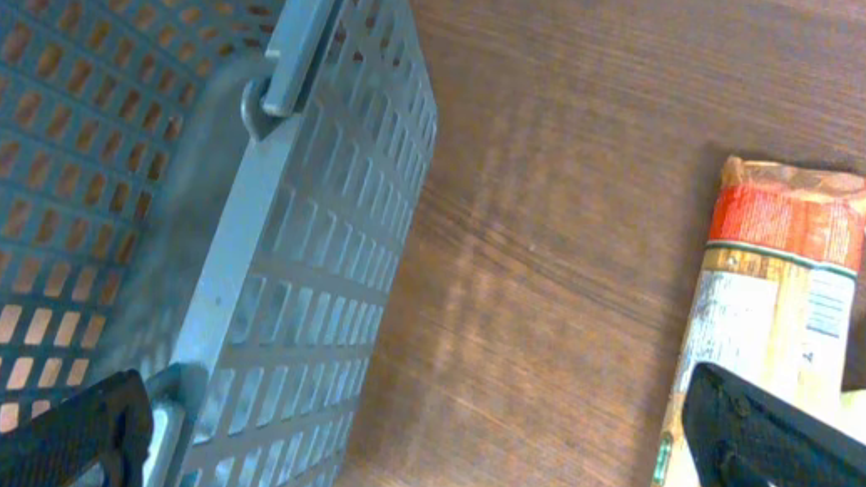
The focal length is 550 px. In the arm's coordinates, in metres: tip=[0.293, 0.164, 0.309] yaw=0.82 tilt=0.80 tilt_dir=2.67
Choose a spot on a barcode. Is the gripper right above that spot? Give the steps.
Barcode: at (830, 285)
Going straight down, the gripper lands at: (542, 384)
Error right in the picture ≈ 0.178 m
Error up in the picture ≈ 0.058 m
Picture right, in the arm's axes = (cos(yaw), sin(yaw)) = (cos(0.82), sin(0.82)) = (0.682, 0.731)
Picture up, in the arm's axes = (-sin(yaw), cos(yaw)) = (-0.731, 0.682)
Move = error right × picture right + error up × picture up = 0.178 × (0.682, 0.731) + 0.058 × (-0.731, 0.682) = (0.079, 0.170) m
New position = tip + move = (0.293, 0.164) + (0.079, 0.170) = (0.372, 0.334) m
Length of the move = √(0.079² + 0.170²) = 0.187 m
Lined up (within 0.02 m)? 0.187 ≥ 0.02, so no
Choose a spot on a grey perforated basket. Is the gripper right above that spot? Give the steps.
Grey perforated basket: at (121, 236)
Going straight down, the gripper lands at: (542, 384)
Error right in the picture ≈ -0.329 m
Error up in the picture ≈ 0.113 m
Picture right, in the arm's axes = (cos(yaw), sin(yaw)) = (cos(0.82), sin(0.82)) = (0.682, 0.731)
Picture up, in the arm's axes = (-sin(yaw), cos(yaw)) = (-0.731, 0.682)
Move = error right × picture right + error up × picture up = -0.329 × (0.682, 0.731) + 0.113 × (-0.731, 0.682) = (-0.307, -0.163) m
New position = tip + move = (0.293, 0.164) + (-0.307, -0.163) = (-0.014, 0.001) m
Length of the move = √((-0.307)² + (-0.163)²) = 0.348 m
Lined up (within 0.02 m)? 0.348 ≥ 0.02, so no
